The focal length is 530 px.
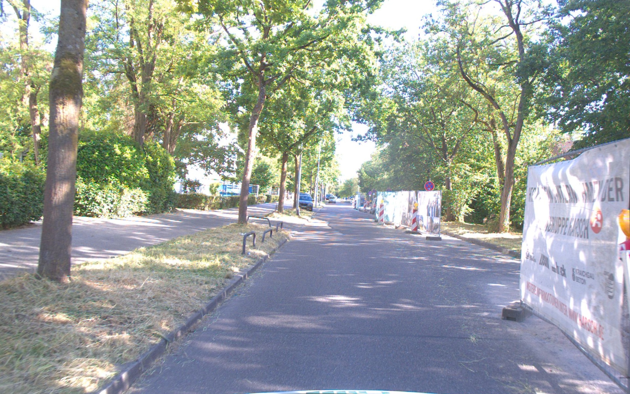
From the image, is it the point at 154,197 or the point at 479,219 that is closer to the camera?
the point at 154,197

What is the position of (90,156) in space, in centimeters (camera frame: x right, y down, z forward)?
(-841, -130, 1940)

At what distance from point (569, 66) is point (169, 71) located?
16.4 metres

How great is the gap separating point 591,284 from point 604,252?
726 cm

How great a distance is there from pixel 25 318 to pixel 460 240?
18946 mm

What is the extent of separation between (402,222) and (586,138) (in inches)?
580

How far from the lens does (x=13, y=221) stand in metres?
13.0

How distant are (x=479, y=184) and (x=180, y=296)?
30.4 meters

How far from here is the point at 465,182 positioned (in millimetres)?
34805

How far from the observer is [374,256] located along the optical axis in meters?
13.9

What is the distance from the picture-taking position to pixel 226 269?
31.5 ft

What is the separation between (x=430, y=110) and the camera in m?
43.0

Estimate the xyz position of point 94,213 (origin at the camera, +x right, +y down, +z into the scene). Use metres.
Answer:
(-8.53, 0.70, 20.04)

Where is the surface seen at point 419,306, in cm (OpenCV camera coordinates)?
(144, 155, 770)

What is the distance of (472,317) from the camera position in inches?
279

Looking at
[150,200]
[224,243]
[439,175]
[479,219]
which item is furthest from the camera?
[439,175]

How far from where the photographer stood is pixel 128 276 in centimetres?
720

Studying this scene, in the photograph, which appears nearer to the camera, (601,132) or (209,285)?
(209,285)

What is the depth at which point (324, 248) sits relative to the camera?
1584 centimetres

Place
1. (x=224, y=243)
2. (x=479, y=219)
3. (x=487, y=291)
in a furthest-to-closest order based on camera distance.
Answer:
(x=479, y=219)
(x=224, y=243)
(x=487, y=291)

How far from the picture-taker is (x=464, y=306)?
7847 millimetres

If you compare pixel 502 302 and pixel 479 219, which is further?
pixel 479 219

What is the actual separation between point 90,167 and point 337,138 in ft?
81.5
